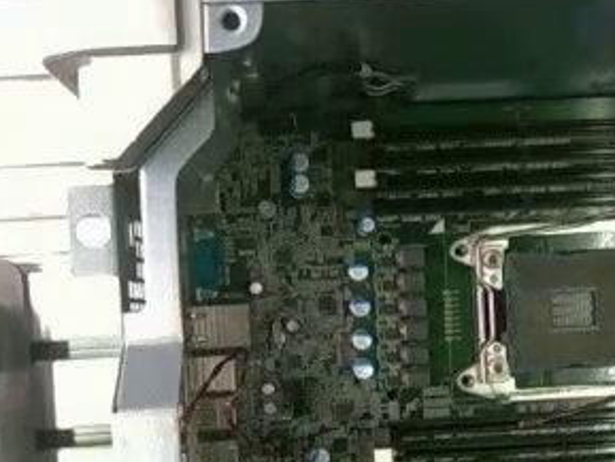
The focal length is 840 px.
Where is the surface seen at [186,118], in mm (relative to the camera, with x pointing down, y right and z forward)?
(-29, -32, 230)

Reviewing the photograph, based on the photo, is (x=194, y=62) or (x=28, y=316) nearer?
(x=194, y=62)

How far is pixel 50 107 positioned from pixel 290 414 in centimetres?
17.4

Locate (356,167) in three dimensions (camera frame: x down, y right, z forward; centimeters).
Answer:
(-2.6, 2.1, 35.7)

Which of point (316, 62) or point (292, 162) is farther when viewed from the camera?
point (292, 162)

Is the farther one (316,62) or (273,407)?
(273,407)

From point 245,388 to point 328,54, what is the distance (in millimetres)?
145

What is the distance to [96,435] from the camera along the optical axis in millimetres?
372

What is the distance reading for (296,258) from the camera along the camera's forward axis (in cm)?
36.0

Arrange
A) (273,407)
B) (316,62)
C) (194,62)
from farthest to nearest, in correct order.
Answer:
(273,407)
(316,62)
(194,62)

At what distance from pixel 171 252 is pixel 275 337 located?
0.445 ft

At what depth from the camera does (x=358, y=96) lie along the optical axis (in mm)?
349

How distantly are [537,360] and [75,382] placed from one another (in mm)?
204

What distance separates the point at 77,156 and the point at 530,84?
0.199 m

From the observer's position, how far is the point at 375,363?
354 mm

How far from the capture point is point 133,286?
22.6cm

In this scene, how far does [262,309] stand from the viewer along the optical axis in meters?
0.358

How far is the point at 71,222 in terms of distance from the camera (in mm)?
228

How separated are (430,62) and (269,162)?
3.52 inches

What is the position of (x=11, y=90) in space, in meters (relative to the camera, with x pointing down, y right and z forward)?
(-0.062, -0.132, 0.388)

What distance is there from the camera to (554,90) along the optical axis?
35.8cm

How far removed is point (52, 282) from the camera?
0.379 metres

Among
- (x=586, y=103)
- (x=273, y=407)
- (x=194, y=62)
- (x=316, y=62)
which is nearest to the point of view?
(x=194, y=62)
